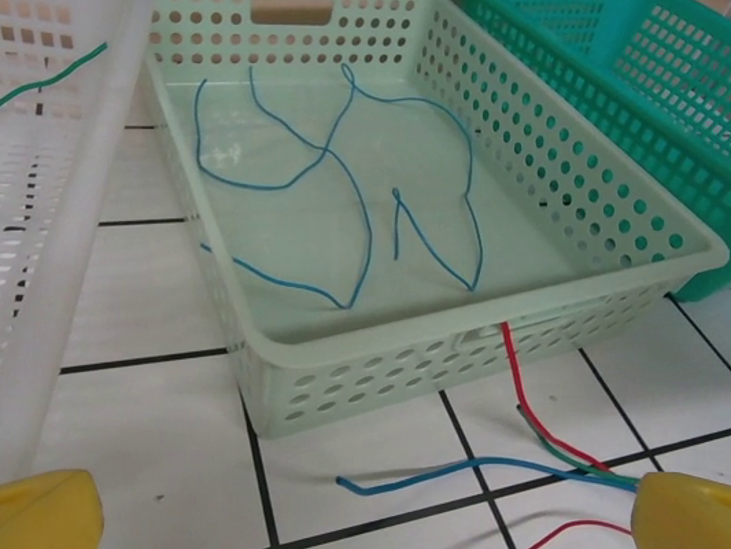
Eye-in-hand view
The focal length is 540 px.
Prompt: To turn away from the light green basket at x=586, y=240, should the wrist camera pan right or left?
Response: left

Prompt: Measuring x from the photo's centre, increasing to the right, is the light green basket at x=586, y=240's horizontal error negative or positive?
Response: positive

